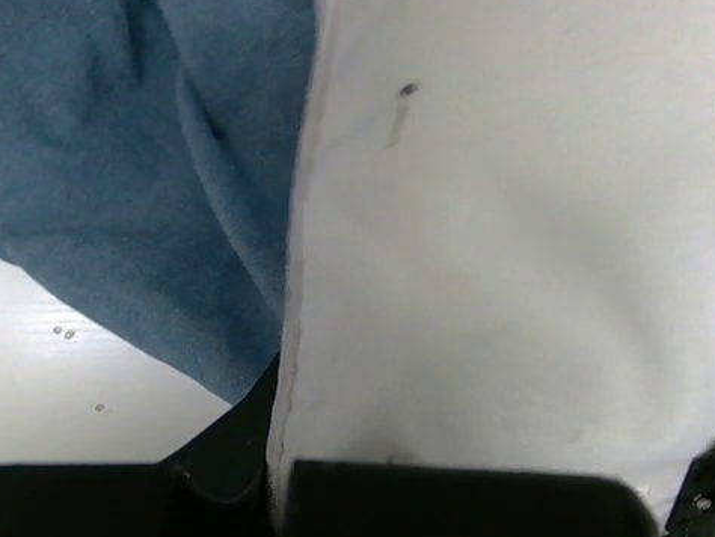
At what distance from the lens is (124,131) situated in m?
0.220

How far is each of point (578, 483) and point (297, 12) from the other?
7.90 inches

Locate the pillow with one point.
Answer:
[524, 234]

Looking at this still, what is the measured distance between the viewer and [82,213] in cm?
21.8

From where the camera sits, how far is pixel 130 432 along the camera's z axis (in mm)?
268

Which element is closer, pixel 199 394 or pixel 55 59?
pixel 55 59

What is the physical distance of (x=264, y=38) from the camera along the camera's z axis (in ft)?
0.678

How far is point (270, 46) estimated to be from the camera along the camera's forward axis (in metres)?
0.208

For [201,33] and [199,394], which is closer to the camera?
[201,33]

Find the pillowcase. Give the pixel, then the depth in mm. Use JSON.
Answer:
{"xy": [70, 130], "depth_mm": 212}

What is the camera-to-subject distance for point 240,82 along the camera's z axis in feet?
0.690

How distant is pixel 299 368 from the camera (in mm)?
124

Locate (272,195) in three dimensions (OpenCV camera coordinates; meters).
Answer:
(-0.032, -0.027, 0.223)

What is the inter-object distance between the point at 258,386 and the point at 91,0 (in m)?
0.163

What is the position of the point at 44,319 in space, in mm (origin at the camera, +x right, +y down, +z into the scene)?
(-131, 21, 239)

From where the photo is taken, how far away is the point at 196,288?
0.234 metres

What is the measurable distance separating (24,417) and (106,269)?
0.086 metres

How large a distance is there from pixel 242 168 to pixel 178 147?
1.13 inches
